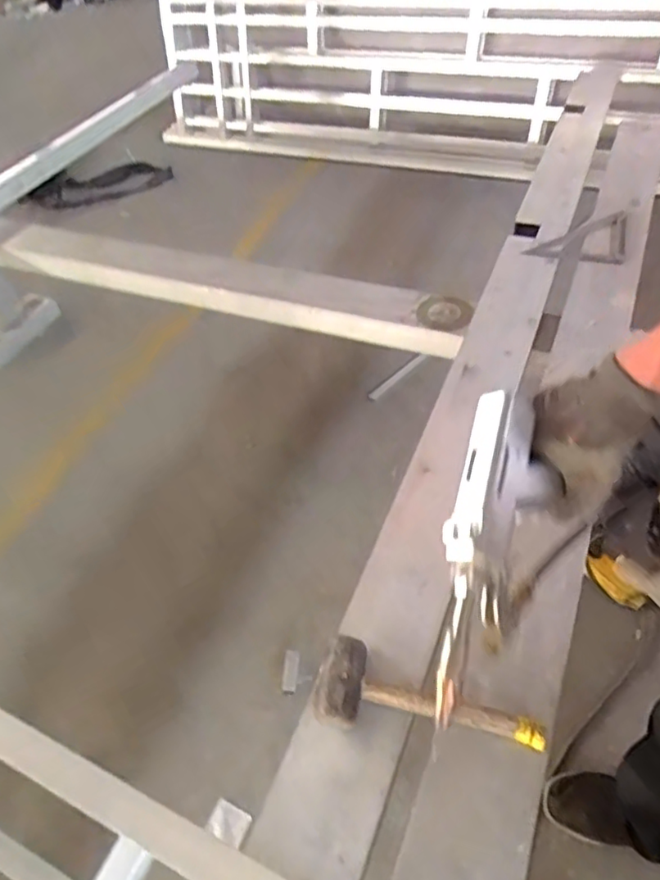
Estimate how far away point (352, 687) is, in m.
0.64
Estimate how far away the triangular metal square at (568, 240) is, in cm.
128.5
